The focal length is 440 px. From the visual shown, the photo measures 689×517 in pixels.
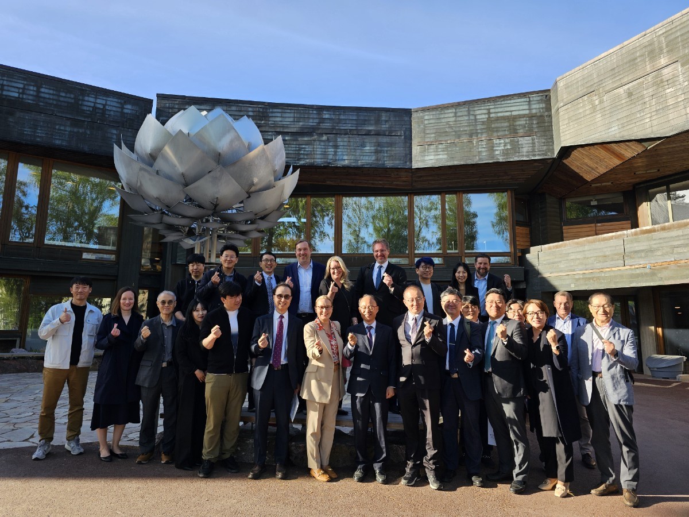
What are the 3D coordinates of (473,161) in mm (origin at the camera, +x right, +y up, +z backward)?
(3871, 2923, -13141)

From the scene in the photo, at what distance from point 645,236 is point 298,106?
10352mm

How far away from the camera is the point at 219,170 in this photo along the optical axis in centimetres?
539

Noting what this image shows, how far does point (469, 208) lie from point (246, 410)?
11.6 meters

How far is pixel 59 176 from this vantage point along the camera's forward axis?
13.8m

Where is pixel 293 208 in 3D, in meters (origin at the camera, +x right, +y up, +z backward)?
(-1.78, 1.74, -15.12)

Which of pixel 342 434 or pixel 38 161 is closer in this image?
pixel 342 434

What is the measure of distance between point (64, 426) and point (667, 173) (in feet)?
53.1

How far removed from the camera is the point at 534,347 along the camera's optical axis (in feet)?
13.0

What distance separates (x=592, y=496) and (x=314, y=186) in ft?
40.9

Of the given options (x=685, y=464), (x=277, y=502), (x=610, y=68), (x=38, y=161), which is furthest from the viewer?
(x=38, y=161)

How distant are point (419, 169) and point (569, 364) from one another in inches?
407

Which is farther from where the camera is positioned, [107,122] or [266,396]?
[107,122]

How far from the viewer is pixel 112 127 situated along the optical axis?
43.5ft

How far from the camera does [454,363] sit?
4055 millimetres

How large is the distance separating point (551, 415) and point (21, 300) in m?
15.0

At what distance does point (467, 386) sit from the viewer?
398 centimetres

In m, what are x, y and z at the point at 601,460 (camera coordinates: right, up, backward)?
(2.20, -1.74, -3.75)

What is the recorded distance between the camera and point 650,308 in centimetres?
1328

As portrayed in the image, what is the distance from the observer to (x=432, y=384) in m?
3.89

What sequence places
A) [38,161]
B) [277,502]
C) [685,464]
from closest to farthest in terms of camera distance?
[277,502] → [685,464] → [38,161]

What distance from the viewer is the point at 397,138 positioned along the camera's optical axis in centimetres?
1363
